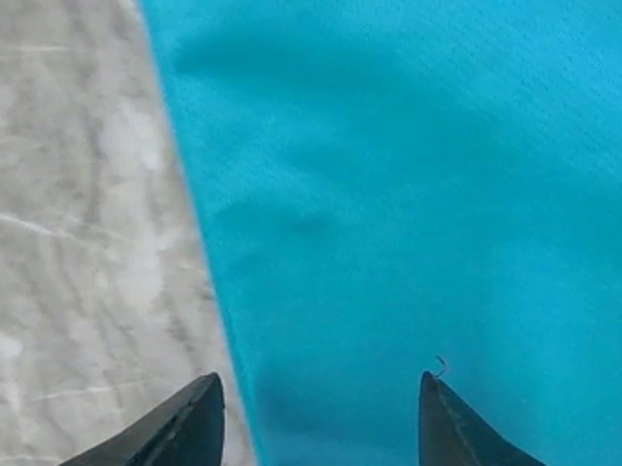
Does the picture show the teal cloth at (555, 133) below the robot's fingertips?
no

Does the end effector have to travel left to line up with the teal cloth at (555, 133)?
no

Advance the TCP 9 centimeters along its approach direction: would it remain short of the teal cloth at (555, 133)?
no

